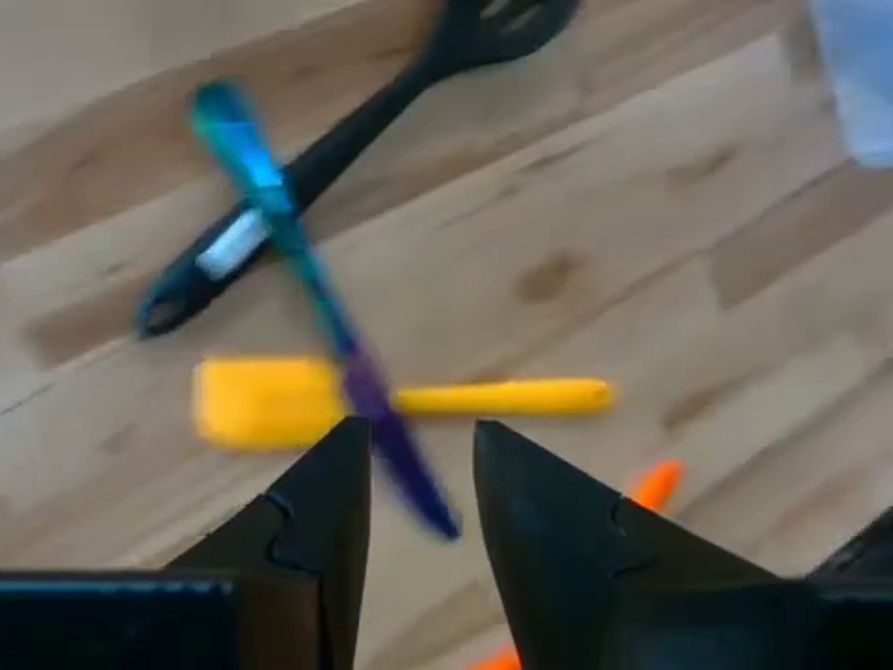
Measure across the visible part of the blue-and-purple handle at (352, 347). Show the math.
Real size ≈ 23.0 cm
Opposite edges: (204, 86), (458, 534)
Apparent size = √((458 − 204)² + (534 − 86)²) = 515 px
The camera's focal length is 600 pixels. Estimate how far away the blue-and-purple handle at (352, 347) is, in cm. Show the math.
Distance = focal length × real size / apparent size = 600 × 23.0 / 515 = 26.8 cm
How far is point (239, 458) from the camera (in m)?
0.26
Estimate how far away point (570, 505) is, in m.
0.07
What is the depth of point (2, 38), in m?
0.22
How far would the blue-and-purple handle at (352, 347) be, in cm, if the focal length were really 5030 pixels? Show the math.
Distance = focal length × real size / apparent size = 5030 × 23.0 / 515 = 224.6 cm
